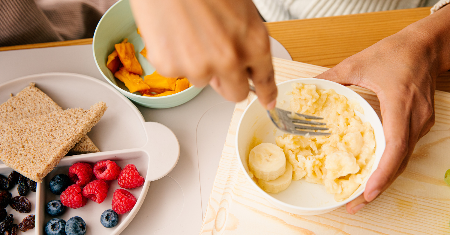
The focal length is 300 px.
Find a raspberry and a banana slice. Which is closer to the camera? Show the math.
Raspberry: at (106, 170), depth: about 28.1 cm
Banana slice: at (267, 161), depth: about 23.7 cm
Depths: 23.7 < 28.1
Closer: banana slice
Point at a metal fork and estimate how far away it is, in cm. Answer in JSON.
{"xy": [294, 123], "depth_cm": 22.8}
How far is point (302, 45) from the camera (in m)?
0.337
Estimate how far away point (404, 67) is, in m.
0.248
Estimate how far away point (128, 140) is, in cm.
30.8
